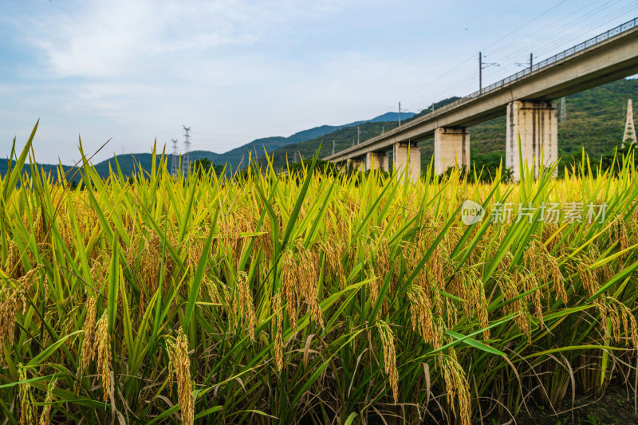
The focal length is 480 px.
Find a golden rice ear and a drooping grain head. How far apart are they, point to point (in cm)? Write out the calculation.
Golden rice ear: pixel (87, 340), depth ~ 85.3 cm
Drooping grain head: pixel (104, 354), depth ~ 83.6 cm
Gap in the image plane ~ 4.2 cm
Depth gap = 85.3 - 83.6 = 1.7 cm
Straight-line distance = sqrt(gap in the image plane**2 + depth gap**2) = sqrt(4.2**2 + 1.7**2) = 4.5 cm
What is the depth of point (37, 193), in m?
1.242
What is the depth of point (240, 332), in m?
1.138
